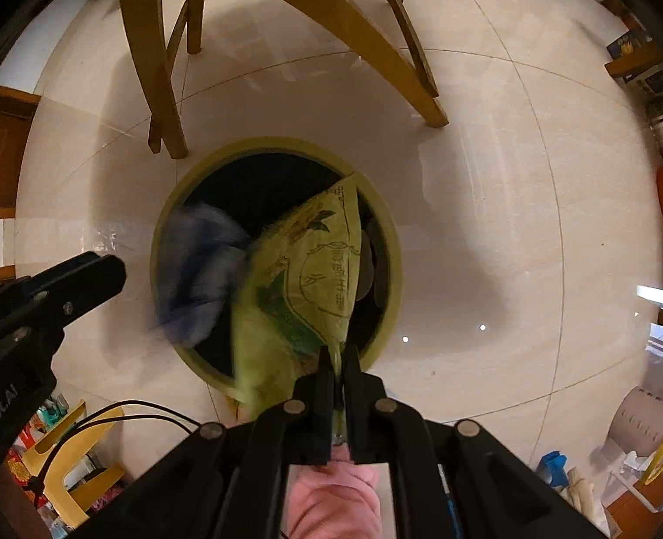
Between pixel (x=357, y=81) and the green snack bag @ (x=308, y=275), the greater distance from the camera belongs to pixel (x=357, y=81).
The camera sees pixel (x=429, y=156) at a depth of four hundred ten millimetres.
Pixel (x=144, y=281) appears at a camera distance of five hundred two millimetres.
